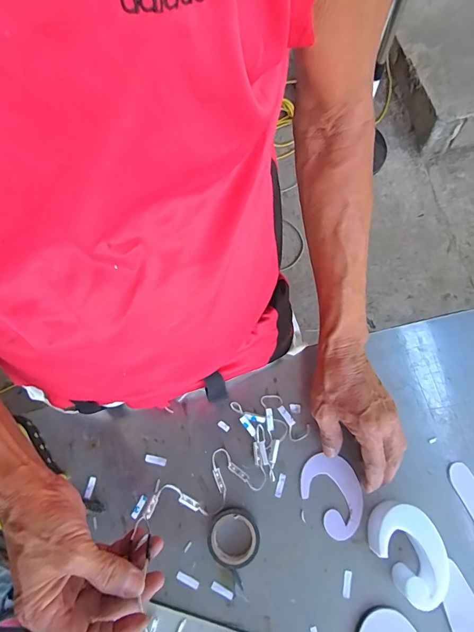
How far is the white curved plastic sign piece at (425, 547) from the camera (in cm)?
40.8
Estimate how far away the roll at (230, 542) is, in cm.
42.8
